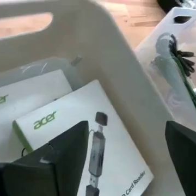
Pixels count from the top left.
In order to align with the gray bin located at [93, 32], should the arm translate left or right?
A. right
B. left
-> B
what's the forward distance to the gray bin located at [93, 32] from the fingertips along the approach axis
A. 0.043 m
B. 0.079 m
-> B
